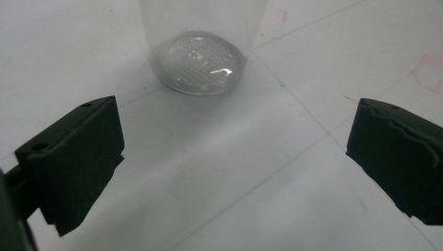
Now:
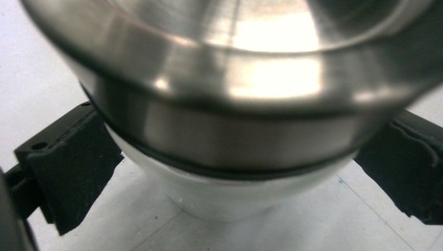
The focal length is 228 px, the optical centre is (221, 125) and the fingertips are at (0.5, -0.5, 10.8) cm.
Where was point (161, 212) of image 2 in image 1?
[150, 85]
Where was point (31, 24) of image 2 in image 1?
out of view
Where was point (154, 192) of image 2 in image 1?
[145, 72]
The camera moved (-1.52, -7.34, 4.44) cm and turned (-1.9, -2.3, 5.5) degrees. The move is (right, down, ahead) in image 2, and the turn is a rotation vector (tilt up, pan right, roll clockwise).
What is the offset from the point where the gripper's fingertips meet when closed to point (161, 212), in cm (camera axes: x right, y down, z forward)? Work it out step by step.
In image 1: (150, 85)
Lens distortion: small
With the camera's turn undone = (150, 85) rotated by (1.9, 2.3, -5.5) degrees = (156, 84)
Shift in y = 84 − 212 = -128 px
Pixels from centre = 84 − 125 = -41 px
Depth = (focal length × move down − pixels from centre × move ahead) ÷ shift = (228 × (-7.34) − (-41) × 4.44) ÷ (-128) = (-1673.52 − (-182.04)) ÷ (-128) = -1491.48 ÷ (-128) = 11.7 cm
Right of the camera = (x − centre x) × depth ÷ focal length = (161 − 221) × 11.7 ÷ 228 = -3.1 cm
Down from the camera = (y − centre y) × depth ÷ focal length = (212 − 125) × 11.7 ÷ 228 = 4.5 cm
Offset = (right, down, depth) − fingertips = (-3.1, 4.5, 11.7) − (0.5, -0.5, 10.8) = (-3.6, 5.0, 0.9) cm
Is that point where the fingertips would close? no
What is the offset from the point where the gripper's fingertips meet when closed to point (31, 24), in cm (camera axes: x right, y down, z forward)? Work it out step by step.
In image 1: out of view, so can't triangulate
Depth by eye ≈ 16.7 cm
Right of the camera ≈ -14.1 cm
Down from the camera ≈ -7.5 cm
Offset = (right, down, depth) − fingertips = (-14.1, -7.5, 16.7) − (0.5, -0.5, 10.8) = (-14.6, -7.0, 5.9) cm
Is that point where the fingertips would close? no
